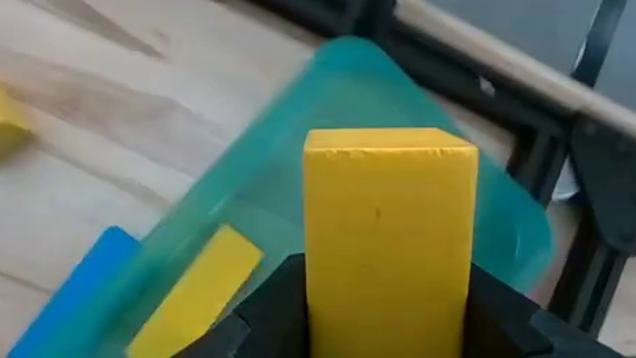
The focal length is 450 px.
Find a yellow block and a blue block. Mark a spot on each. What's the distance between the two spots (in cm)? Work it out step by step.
Yellow block: at (389, 176), depth ≈ 7.6 cm
Blue block: at (113, 250), depth ≈ 21.0 cm
Gap in the image plane ≈ 11.4 cm
Depth gap = 21.0 - 7.6 = 13.4 cm
Distance = sqrt(gap in the image plane^2 + depth gap^2) = sqrt(11.4^2 + 13.4^2) = 17.6 cm
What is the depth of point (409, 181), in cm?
7.6
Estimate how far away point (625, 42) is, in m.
0.30
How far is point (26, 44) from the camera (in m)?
0.22
